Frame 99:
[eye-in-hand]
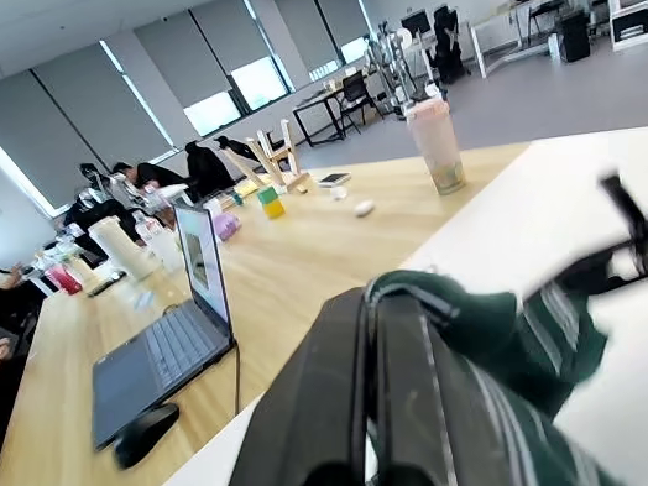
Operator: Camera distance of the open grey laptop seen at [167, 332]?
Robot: It's roughly 30.2 inches from the lens.
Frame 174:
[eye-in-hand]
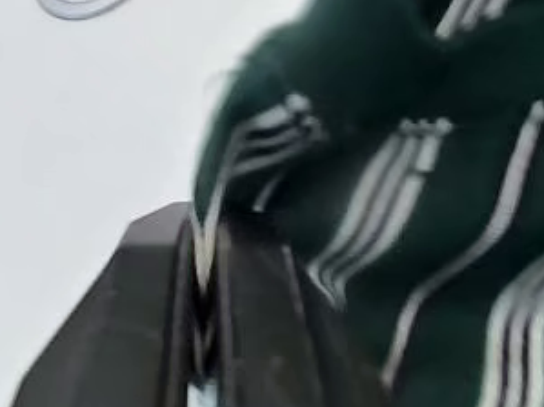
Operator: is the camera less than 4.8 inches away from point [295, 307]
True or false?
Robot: true
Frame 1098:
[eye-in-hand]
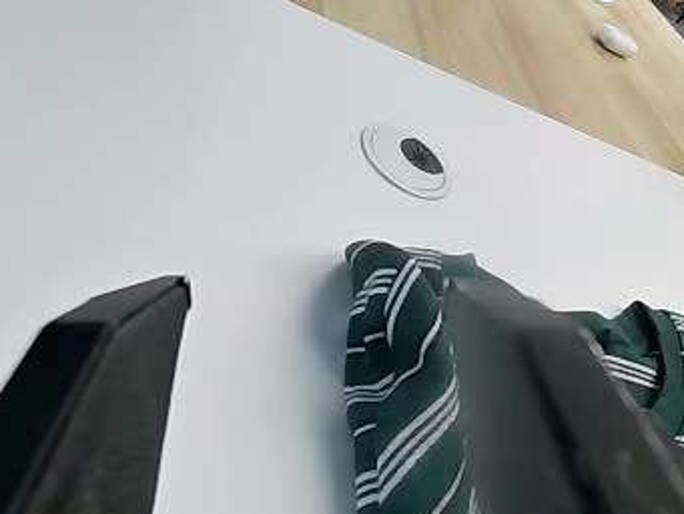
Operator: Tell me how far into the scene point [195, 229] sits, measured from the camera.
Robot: 9.3 inches.
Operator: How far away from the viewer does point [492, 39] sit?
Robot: 22.3 inches or so.
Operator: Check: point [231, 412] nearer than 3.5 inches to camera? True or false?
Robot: false
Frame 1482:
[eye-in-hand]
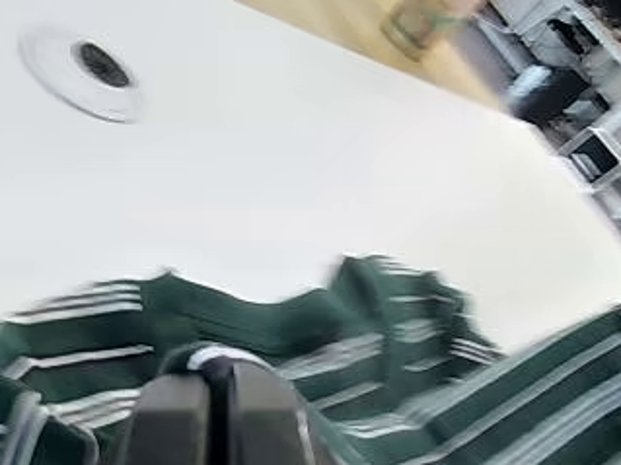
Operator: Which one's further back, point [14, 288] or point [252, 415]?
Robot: Point [14, 288] sits farther back.
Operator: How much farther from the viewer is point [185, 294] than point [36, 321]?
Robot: Approximately 1.6 inches.
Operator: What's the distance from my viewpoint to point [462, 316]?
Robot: About 13.5 inches from the camera.
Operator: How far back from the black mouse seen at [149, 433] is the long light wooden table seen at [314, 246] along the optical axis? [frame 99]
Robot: The long light wooden table seen at [314, 246] sits 11.4 inches further back.
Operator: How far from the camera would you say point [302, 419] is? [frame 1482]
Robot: Maybe 2.9 inches.
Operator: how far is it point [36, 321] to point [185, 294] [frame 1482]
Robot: Estimated: 2.3 inches.
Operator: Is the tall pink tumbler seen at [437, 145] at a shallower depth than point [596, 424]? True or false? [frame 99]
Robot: false
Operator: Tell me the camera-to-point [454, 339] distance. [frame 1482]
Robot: About 12.6 inches.
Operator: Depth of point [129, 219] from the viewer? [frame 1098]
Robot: That's 8.8 inches.
